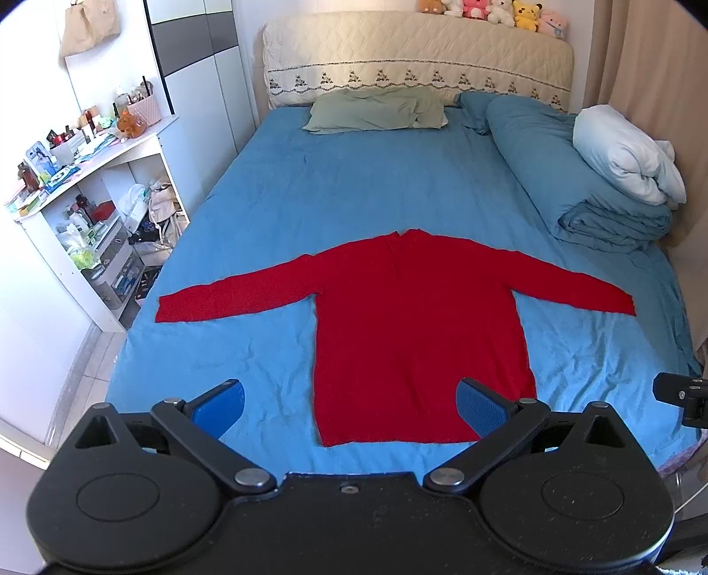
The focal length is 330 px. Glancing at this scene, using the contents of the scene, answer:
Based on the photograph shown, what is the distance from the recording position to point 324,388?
59.5cm

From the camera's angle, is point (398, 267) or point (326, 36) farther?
point (326, 36)

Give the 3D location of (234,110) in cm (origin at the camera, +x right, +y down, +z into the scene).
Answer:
(-64.2, -108.2, 147.5)

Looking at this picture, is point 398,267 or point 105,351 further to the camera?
point 105,351

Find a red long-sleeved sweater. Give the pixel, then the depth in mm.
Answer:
[416,323], 674 mm

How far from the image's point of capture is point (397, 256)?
803 mm

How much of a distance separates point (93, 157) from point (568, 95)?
240.2 centimetres

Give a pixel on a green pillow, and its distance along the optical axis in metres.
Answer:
(376,113), 1.322 metres

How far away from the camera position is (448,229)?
863 millimetres

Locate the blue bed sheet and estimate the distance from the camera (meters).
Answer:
[354, 190], 1.007 meters

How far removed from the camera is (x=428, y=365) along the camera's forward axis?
0.611 metres

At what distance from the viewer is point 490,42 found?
1.225 m

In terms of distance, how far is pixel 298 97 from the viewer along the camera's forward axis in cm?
157.8

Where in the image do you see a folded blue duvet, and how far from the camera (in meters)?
(589,190), 0.707 meters

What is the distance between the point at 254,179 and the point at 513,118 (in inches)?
41.31

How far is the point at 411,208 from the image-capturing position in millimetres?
932

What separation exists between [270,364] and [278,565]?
619mm

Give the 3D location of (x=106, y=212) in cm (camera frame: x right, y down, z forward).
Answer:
(-102.7, -40.3, 104.6)

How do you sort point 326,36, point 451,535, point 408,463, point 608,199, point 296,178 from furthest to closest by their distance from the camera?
1. point 326,36
2. point 296,178
3. point 608,199
4. point 408,463
5. point 451,535

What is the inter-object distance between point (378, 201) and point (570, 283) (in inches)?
23.77

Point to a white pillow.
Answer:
(629, 159)

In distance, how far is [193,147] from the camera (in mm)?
1146
